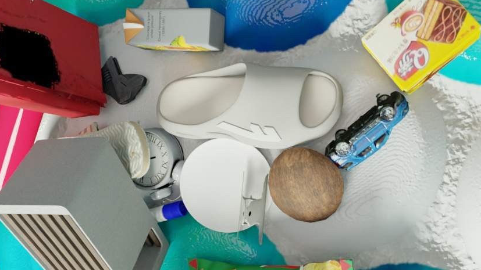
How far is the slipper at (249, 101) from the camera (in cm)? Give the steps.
Edge pixels: (157, 98), (341, 112)
Real span parallel to the image plane ≈ 24.1 cm
Span in pixels = √((341 − 157)² + (112 − 98)²) = 185 px
Focal length ≈ 530 px
Depth = focal length × real span ÷ span in pixels = 530 × 24.1 ÷ 185 = 69.0 cm
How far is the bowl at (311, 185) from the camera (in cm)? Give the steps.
Edge pixels: (268, 185), (344, 185)
Real span parallel to the image plane ≈ 9.8 cm
Span in pixels = 344 − 268 = 76 px
Depth = focal length × real span ÷ span in pixels = 530 × 9.8 ÷ 76 = 68.3 cm
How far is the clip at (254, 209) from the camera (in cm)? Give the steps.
Edge pixels: (268, 174), (260, 244)
Real span parallel to the image plane ≈ 9.6 cm
Span in pixels = √((268 − 260)² + (244 − 174)²) = 70 px
Depth = focal length × real span ÷ span in pixels = 530 × 9.6 ÷ 70 = 72.7 cm
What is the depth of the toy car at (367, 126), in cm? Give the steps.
Edge pixels: (333, 161), (405, 97)
Real span parallel to the image plane ≈ 12.0 cm
Span in pixels = √((405 − 333)² + (161 − 97)²) = 96 px
Depth = focal length × real span ÷ span in pixels = 530 × 12.0 ÷ 96 = 66.2 cm
